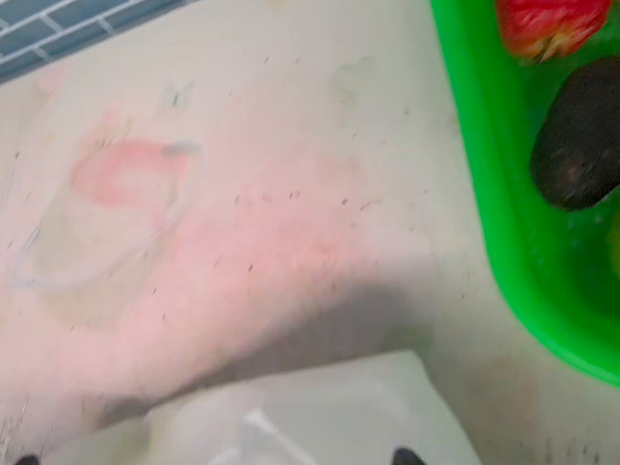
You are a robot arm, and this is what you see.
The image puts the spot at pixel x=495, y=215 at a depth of two hundred eighty-four millimetres.
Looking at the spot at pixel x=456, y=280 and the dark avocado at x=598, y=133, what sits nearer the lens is the dark avocado at x=598, y=133.
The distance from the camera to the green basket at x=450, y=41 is three hundred seventeen millimetres.
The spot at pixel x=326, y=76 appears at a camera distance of four hundred fifty-five millimetres.
